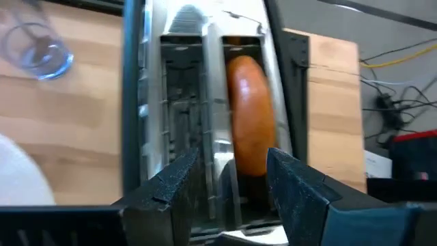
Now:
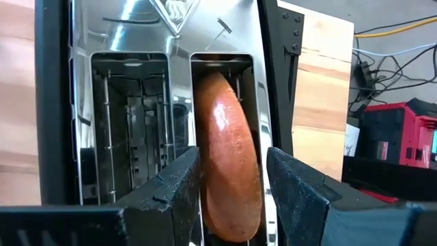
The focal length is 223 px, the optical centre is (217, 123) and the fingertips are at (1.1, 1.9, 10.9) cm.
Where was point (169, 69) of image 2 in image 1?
[205, 51]
